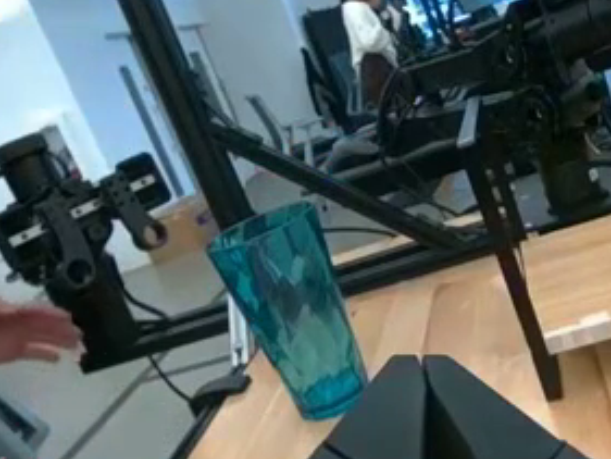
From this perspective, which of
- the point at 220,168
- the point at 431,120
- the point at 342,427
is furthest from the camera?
the point at 431,120

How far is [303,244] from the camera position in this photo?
0.53 m

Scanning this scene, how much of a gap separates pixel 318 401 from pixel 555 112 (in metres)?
0.37

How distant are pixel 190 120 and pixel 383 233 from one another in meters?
0.26

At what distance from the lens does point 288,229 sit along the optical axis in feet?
1.71

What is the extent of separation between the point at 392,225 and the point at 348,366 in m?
0.25

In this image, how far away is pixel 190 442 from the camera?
60.2 centimetres

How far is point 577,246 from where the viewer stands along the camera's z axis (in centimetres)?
54.7

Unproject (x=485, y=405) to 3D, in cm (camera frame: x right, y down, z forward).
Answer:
(2.2, 2.2, 8.4)

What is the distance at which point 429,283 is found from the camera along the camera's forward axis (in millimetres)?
736

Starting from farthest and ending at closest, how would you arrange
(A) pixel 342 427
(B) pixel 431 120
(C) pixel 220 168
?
(B) pixel 431 120, (C) pixel 220 168, (A) pixel 342 427

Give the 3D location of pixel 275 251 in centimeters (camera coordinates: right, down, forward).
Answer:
(-2.1, 1.7, 51.7)

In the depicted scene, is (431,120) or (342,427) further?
(431,120)

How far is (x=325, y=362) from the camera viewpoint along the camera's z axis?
0.54 meters

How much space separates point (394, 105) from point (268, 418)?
1.510ft

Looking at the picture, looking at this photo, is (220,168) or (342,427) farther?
(220,168)

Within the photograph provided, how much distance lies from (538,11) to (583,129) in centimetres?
12.9

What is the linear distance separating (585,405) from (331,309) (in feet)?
0.66

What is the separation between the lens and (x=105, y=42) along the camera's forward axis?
18.248 feet

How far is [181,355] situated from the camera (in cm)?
83.0

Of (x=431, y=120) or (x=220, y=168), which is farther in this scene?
(x=431, y=120)

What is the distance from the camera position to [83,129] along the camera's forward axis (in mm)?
5394

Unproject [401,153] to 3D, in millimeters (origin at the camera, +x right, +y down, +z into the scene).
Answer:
(124, -96, 897)
